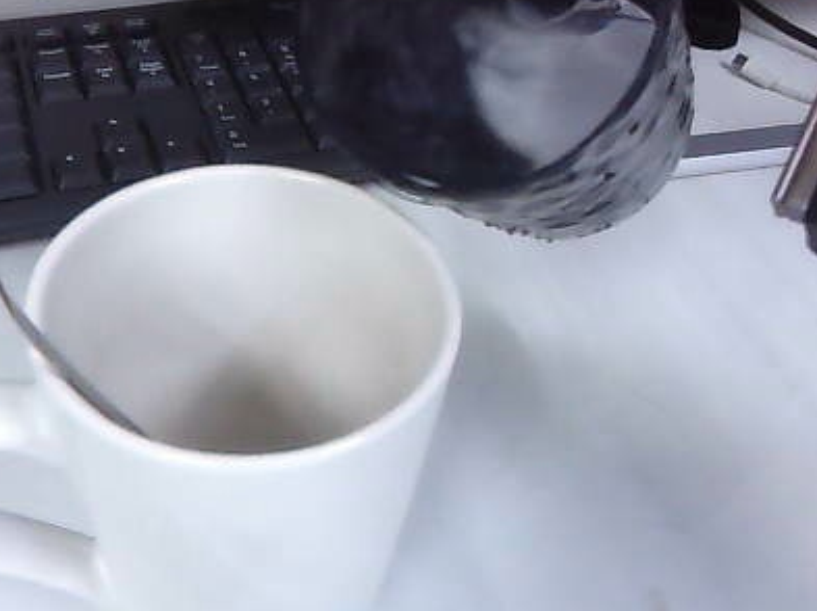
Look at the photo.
To reach the white cup from the image centre, should the gripper move away from or towards the image's left edge? -> towards
Bucketing x into two bins where bin 0 is the left half, which does the white cup fall in, column 1 or column 0? -> column 0
